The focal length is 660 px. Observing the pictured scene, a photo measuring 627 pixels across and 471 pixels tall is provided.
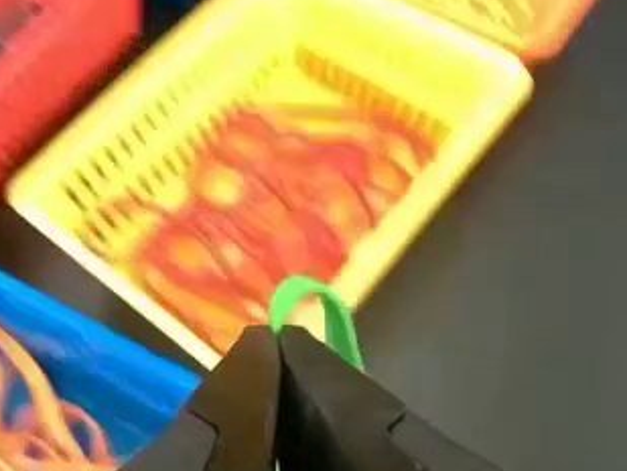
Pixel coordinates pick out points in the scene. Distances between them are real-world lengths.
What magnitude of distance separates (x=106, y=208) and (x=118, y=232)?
0.012 m

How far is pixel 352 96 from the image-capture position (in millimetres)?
296

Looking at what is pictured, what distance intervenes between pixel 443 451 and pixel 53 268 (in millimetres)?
230

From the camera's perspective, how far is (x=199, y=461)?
0.061m

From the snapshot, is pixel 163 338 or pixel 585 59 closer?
pixel 163 338

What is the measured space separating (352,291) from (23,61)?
0.160 metres

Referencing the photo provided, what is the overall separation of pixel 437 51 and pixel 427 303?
0.095 m

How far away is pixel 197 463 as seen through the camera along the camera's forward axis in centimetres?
6.1

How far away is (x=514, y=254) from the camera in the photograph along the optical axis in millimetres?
270

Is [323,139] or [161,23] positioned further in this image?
[161,23]

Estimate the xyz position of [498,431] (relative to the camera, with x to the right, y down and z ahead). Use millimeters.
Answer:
(62, 68, 237)

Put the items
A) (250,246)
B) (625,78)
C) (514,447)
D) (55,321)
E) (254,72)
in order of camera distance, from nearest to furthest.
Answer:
(55,321) → (514,447) → (250,246) → (254,72) → (625,78)

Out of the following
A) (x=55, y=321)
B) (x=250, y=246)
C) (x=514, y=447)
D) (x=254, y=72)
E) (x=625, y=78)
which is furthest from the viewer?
(x=625, y=78)

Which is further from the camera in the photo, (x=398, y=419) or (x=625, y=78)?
(x=625, y=78)

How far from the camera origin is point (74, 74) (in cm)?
29.0

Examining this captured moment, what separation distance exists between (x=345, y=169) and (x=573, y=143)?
9.8cm

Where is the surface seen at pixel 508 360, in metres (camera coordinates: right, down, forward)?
(0.069, 0.045, 0.250)

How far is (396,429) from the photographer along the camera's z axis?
0.072m

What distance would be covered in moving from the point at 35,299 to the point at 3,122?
0.330ft

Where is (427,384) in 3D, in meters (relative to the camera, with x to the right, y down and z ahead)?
(0.040, 0.054, 0.244)

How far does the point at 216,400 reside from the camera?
75 mm

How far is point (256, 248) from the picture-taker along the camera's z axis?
263mm

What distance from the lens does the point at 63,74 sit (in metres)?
0.281
